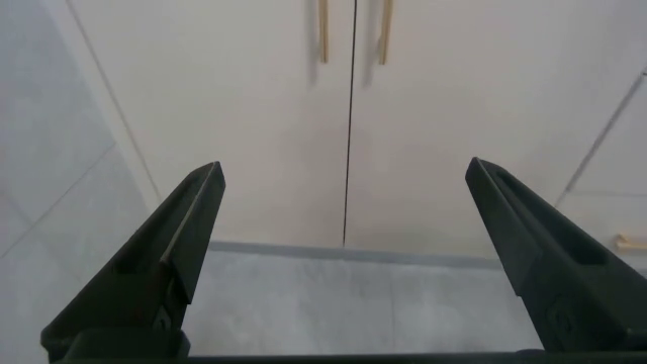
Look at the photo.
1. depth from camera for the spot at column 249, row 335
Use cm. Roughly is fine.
77 cm
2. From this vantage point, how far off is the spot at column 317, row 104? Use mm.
546 mm
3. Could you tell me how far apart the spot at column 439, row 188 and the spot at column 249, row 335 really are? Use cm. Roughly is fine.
55 cm
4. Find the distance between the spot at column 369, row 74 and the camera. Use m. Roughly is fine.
0.50 m
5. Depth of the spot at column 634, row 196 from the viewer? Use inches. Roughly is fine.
25 in
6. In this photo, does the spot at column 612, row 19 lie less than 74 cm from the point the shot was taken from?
yes
